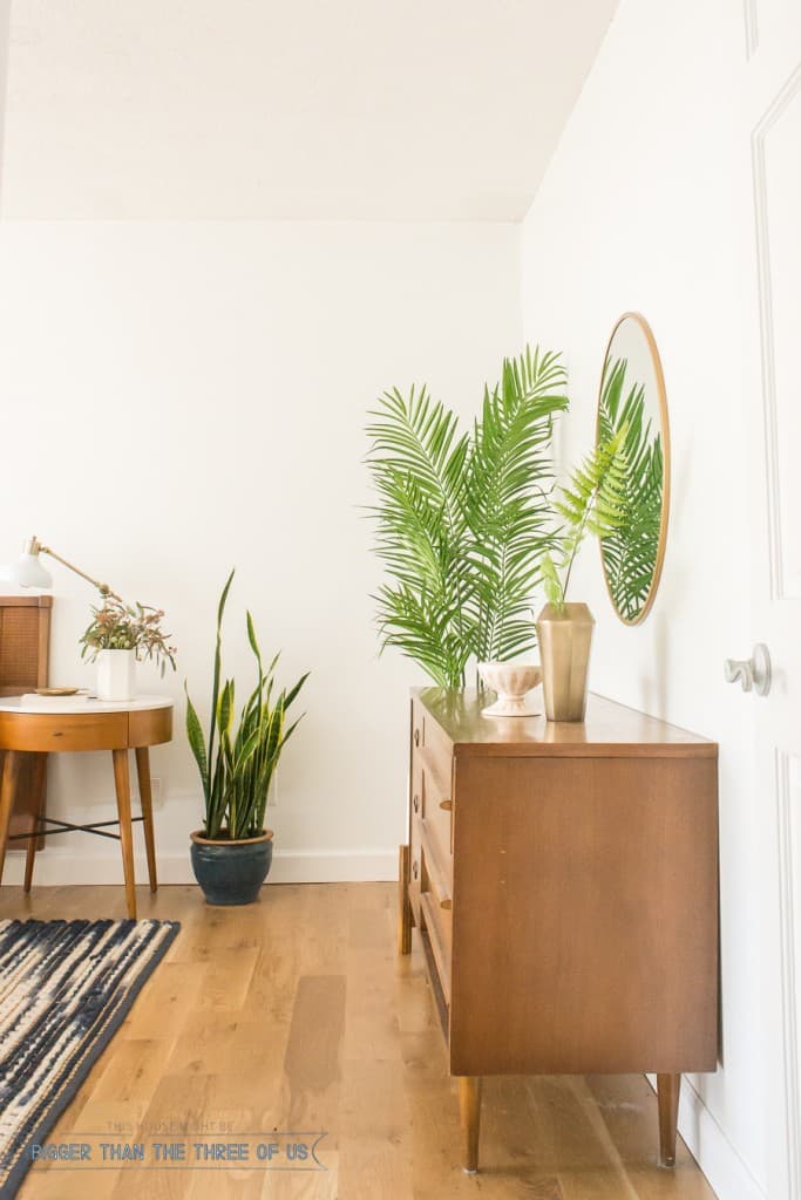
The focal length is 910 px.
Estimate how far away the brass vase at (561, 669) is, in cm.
207.4
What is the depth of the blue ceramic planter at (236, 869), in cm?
340.0
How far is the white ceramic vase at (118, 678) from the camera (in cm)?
344.1
